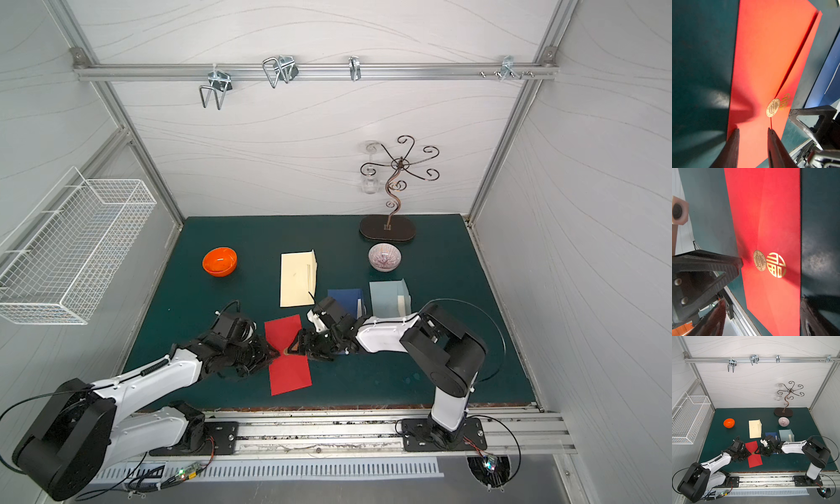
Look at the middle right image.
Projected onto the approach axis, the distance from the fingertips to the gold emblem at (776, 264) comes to 29 millimetres.
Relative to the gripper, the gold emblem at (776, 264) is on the right.
